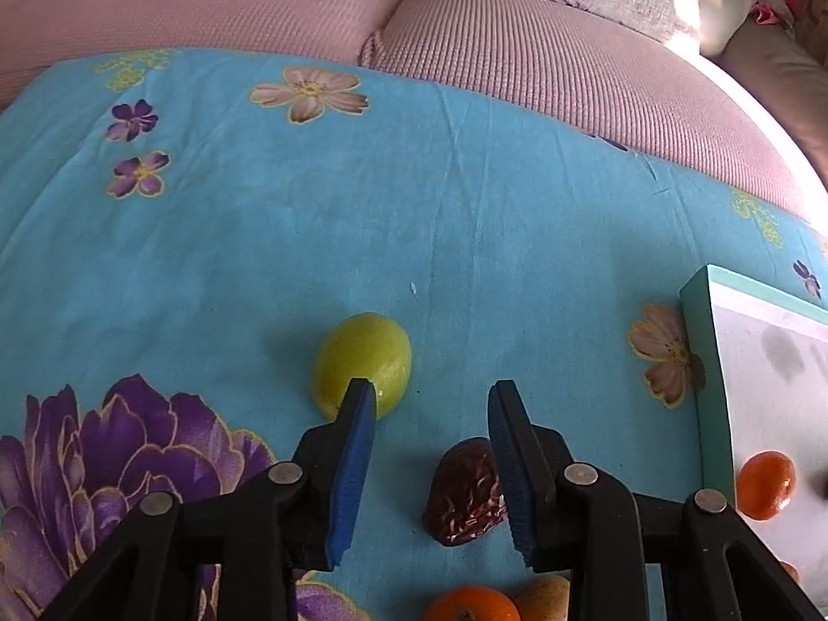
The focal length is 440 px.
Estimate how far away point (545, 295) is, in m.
0.239
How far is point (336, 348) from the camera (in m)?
0.165
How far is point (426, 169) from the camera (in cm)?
27.7
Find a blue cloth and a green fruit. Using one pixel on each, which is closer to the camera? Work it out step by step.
Blue cloth: pixel (144, 235), depth ≈ 20.1 cm
Green fruit: pixel (370, 347), depth ≈ 16.9 cm
Comparison: 16.9 < 20.1
Answer: green fruit
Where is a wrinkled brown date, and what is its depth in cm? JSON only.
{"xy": [465, 496], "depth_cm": 14.5}
